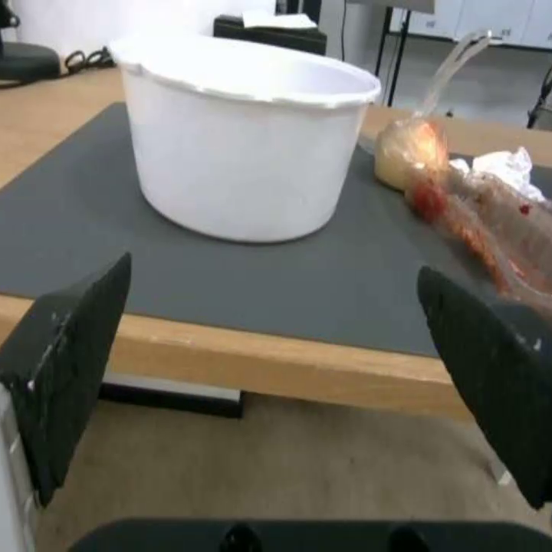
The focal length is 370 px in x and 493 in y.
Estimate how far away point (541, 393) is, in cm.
7.9
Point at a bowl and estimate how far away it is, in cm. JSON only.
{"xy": [244, 154], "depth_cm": 25.9}
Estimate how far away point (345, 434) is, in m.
1.188
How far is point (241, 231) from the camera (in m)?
0.295
